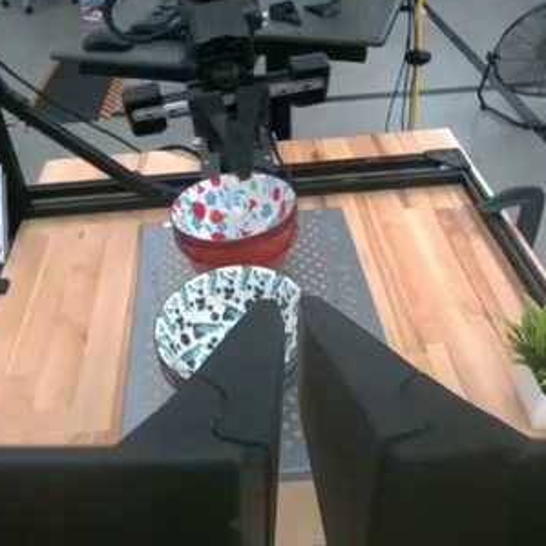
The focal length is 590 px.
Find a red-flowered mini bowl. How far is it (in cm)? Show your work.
Pixel: (232, 210)
Endpoints: (173, 217), (294, 203)
Size in the image = √((294 − 173)² + (217 − 203)²) = 122 px
Physical size ≈ 11.7 cm
Distance = focal length × physical size / size in the image = 590 × 11.7 / 122 = 56.6 cm
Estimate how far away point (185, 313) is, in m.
0.478
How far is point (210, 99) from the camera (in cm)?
50.9
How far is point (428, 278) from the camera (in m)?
0.795
